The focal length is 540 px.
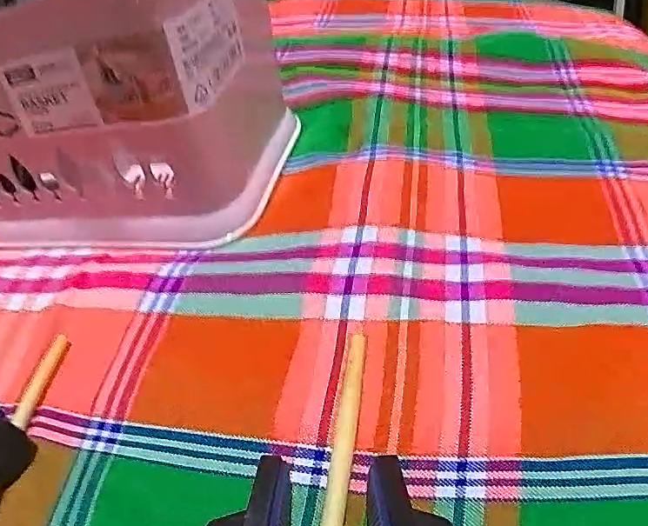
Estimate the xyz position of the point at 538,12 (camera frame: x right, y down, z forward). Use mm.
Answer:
(182, -222, 400)

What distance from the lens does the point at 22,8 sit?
13.7cm

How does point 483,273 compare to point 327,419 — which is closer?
point 327,419

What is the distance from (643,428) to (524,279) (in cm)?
6.1

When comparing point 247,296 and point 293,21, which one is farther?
point 293,21

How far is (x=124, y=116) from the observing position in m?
0.168

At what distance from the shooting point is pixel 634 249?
6.47 inches

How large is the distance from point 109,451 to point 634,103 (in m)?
0.283

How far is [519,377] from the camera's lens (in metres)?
0.135

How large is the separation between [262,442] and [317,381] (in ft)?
0.076

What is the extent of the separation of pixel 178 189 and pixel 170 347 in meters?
0.061

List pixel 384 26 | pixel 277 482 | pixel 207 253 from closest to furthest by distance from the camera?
pixel 277 482 < pixel 207 253 < pixel 384 26

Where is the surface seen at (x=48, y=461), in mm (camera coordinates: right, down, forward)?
(-83, 57, 137)

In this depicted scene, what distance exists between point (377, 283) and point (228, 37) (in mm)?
102

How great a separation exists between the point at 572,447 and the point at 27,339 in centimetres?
18.3

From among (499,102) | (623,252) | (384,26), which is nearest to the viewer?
(623,252)

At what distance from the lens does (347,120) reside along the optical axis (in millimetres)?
249

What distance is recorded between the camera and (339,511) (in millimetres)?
116

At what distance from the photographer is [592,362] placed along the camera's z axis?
0.134 meters

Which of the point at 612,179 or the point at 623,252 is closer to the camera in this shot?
the point at 623,252

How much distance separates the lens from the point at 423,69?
282 millimetres

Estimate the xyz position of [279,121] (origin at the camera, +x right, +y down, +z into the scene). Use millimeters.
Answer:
(-20, -66, 240)

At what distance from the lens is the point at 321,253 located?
184 mm
